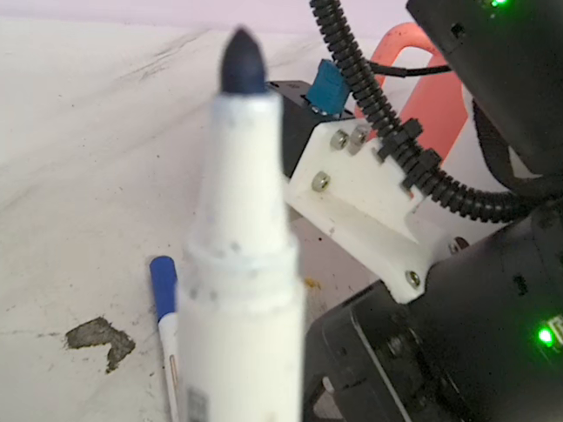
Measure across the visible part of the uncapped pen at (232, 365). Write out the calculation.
Real size ≈ 1.2 cm
Edges: (175, 364), (303, 367)
Size in the image = √((303 − 175)² + (367 − 364)²) = 128 px
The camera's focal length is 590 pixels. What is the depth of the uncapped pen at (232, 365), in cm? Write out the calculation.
Depth = focal length × real size / size in the image = 590 × 1.2 / 128 = 5.5 cm
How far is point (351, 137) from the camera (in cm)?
21.8
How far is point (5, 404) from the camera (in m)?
0.247
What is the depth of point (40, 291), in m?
0.289
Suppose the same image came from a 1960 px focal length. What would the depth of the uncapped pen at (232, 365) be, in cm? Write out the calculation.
Depth = focal length × real size / size in the image = 1960 × 1.2 / 128 = 18.4 cm
